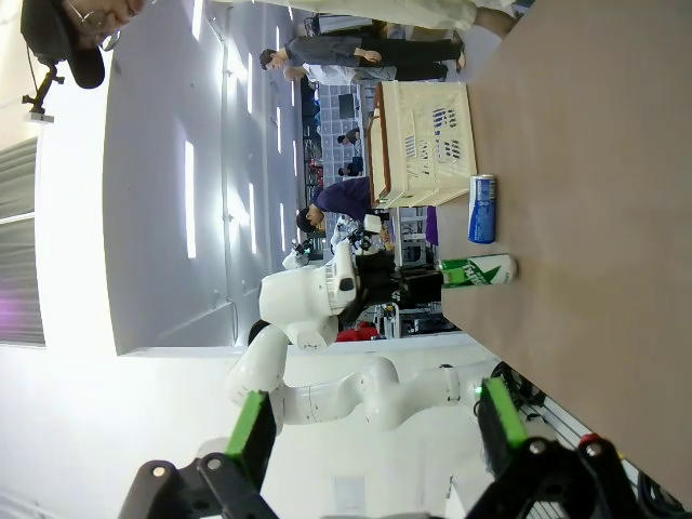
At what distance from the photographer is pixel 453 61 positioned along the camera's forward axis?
295.1 cm

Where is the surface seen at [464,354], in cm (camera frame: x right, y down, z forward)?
(64.8, 48.1, 202.9)

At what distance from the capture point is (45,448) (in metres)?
1.93

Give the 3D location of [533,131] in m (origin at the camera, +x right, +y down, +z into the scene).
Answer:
(0.293, -0.210, 0.538)

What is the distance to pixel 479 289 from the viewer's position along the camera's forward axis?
864mm

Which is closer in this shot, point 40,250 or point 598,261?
point 598,261

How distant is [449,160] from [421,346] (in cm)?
143.8

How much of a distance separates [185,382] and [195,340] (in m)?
1.25

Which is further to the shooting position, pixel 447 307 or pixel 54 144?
pixel 54 144

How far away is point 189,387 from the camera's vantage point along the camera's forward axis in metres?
1.93

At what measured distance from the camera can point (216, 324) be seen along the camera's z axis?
3.69 m

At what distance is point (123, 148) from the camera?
2099mm

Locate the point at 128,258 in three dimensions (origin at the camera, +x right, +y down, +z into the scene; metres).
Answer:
(-1.339, -0.042, 2.161)

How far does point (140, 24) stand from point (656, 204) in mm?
3000

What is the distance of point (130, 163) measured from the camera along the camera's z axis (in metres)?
2.19

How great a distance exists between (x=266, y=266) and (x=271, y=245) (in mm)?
427

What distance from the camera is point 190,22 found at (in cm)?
296.7

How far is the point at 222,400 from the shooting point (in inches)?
76.31

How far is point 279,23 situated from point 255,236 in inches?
158.27

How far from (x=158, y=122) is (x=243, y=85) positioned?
2.46 m

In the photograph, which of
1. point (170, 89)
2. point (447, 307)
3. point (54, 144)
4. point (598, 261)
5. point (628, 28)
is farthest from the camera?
point (170, 89)

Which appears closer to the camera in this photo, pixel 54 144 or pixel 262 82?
pixel 54 144

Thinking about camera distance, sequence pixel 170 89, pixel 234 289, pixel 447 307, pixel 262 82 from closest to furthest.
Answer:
pixel 447 307
pixel 170 89
pixel 234 289
pixel 262 82
